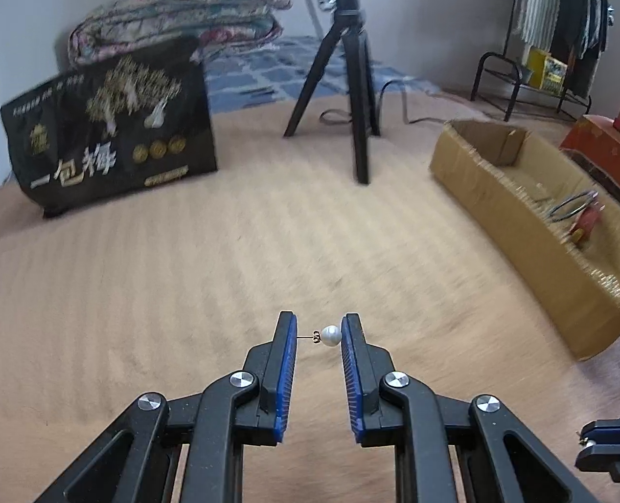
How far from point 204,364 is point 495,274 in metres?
0.23

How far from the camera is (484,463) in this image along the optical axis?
0.154ft

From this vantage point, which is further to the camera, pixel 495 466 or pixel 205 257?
pixel 205 257

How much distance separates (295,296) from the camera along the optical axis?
0.20 meters

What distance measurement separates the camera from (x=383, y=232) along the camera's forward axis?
24.5cm

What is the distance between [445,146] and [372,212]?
0.10 metres

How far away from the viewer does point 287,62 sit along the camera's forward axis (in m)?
0.72

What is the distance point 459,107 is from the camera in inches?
19.47

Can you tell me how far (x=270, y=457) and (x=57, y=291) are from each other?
213 mm

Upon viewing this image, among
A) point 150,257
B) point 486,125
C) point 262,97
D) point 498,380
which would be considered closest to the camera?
point 498,380

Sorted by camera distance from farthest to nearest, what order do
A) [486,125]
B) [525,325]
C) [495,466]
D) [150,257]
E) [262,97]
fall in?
1. [262,97]
2. [486,125]
3. [150,257]
4. [525,325]
5. [495,466]

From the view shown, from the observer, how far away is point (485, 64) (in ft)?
4.85

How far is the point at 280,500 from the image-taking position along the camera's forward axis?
0.11m

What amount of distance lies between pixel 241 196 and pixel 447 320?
8.07 inches

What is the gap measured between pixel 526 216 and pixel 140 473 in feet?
0.83

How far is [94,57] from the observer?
601 mm

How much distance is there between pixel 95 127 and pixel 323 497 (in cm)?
34.1

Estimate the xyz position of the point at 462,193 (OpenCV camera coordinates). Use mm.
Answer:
(147, -55, 260)

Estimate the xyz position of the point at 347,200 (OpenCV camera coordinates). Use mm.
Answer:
(34, -47, 273)

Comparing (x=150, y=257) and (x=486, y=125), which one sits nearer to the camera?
(x=150, y=257)

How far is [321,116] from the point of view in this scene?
0.40m

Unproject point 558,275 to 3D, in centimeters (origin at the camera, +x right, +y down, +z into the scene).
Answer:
(18.1, 1.9, 16.5)

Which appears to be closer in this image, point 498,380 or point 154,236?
point 498,380
